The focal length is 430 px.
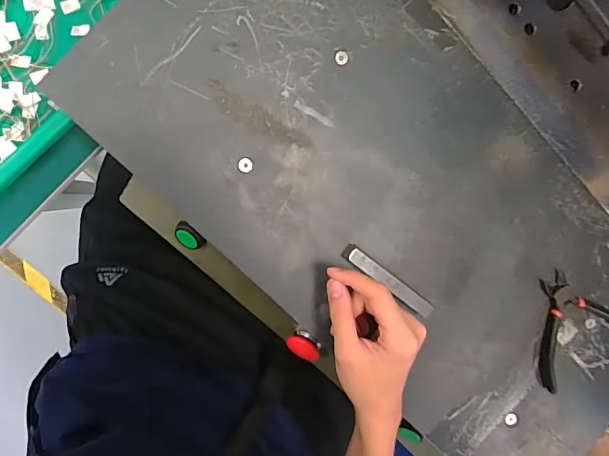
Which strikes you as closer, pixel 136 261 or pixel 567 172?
pixel 567 172

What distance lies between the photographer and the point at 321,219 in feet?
1.318

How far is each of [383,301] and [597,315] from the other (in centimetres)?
28.8

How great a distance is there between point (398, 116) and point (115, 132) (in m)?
0.258

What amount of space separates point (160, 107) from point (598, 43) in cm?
43.9

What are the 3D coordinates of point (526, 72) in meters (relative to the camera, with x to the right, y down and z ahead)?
(0.216, -0.152, 0.438)

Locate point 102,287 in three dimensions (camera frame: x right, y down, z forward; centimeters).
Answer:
(-25.1, 7.4, 51.8)

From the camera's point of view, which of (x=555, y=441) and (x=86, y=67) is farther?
(x=555, y=441)

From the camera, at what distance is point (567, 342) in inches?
18.96

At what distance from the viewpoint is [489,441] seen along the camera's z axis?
467mm

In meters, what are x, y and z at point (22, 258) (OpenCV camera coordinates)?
(-0.772, 0.083, 1.126)

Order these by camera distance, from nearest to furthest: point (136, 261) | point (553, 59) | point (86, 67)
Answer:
point (86, 67) < point (553, 59) < point (136, 261)

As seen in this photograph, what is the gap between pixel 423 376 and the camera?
0.447 metres

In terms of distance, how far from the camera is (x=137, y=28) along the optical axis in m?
0.348

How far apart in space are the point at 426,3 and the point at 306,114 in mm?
154

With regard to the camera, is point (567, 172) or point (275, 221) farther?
point (567, 172)

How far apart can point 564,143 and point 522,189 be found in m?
0.065

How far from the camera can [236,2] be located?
0.366 meters

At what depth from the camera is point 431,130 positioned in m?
0.427

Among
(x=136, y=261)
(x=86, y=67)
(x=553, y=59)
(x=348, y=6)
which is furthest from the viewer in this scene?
(x=136, y=261)

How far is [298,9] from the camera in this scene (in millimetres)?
378

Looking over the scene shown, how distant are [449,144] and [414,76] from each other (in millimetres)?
74

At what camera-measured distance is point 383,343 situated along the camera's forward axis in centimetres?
35.0
